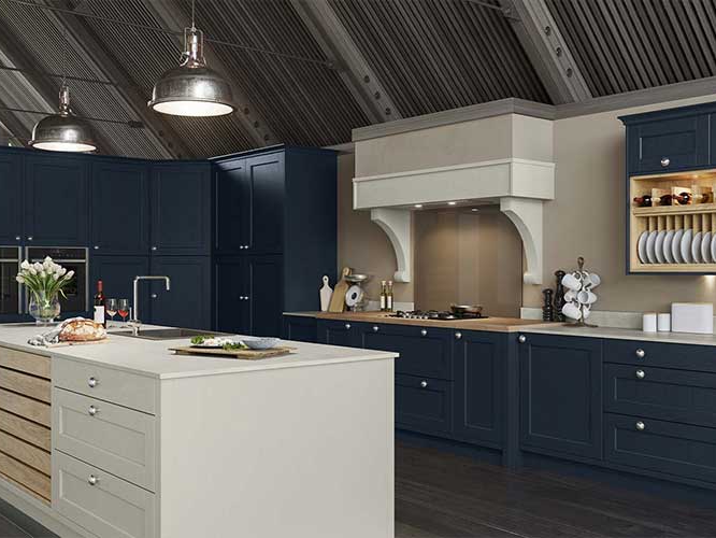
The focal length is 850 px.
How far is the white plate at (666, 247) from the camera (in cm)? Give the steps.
Endpoints: (667, 230), (663, 263)
True size ≈ 20.0 cm
Size in the image = √((667 − 663)² + (263 − 230)²) = 33 px
Distance from the camera = focal length × true size ÷ size in the image = 850 × 20.0 ÷ 33 = 515.2 cm
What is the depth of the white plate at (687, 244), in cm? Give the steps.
Endpoints: (686, 230), (685, 263)
True size ≈ 20.0 cm
Size in the image = √((686 − 685)² + (263 − 230)²) = 33 px
Distance from the camera = focal length × true size ÷ size in the image = 850 × 20.0 ÷ 33 = 515.2 cm
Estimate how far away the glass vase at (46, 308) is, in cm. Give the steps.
Endpoints: (45, 291), (45, 325)
True size ≈ 21.2 cm
Size in the image = 325 − 291 = 34 px
Distance from the camera = focal length × true size ÷ size in the image = 850 × 21.2 ÷ 34 = 530.0 cm
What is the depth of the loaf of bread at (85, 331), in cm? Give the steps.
Endpoints: (59, 332), (106, 332)
True size ≈ 24.2 cm
Size in the image = 106 − 59 = 47 px
Distance from the camera = focal length × true size ÷ size in the image = 850 × 24.2 ÷ 47 = 437.7 cm
